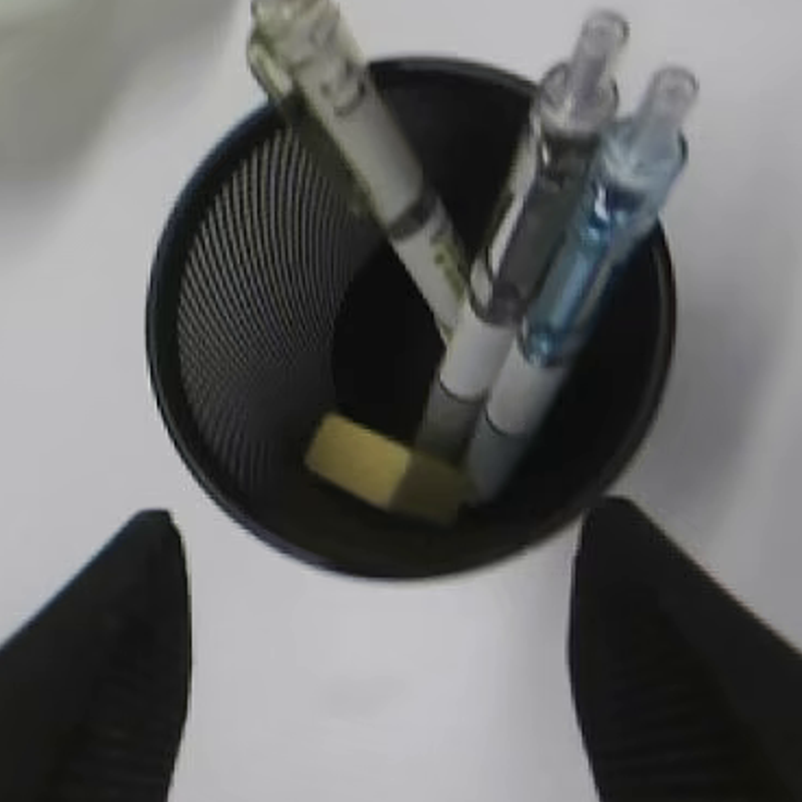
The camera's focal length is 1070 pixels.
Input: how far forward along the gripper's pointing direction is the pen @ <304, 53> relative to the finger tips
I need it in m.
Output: 0.056
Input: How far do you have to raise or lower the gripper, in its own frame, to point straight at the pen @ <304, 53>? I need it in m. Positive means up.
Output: 0.050
